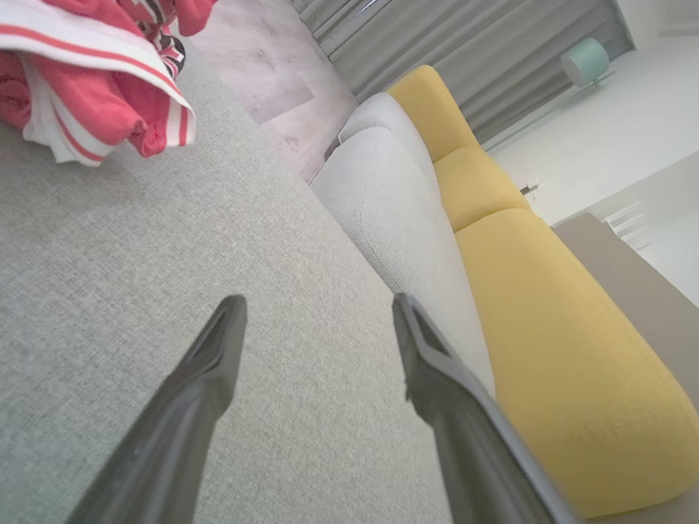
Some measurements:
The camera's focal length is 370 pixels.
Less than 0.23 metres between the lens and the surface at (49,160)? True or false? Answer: true
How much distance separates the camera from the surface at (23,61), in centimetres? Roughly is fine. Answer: Estimated at 13 centimetres.
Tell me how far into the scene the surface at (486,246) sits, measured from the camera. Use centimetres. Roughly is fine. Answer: Roughly 150 centimetres.
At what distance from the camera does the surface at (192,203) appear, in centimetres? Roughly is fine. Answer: Maybe 22 centimetres.
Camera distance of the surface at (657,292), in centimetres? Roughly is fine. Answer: I'd say 127 centimetres.
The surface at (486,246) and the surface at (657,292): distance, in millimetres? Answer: approx 556 millimetres
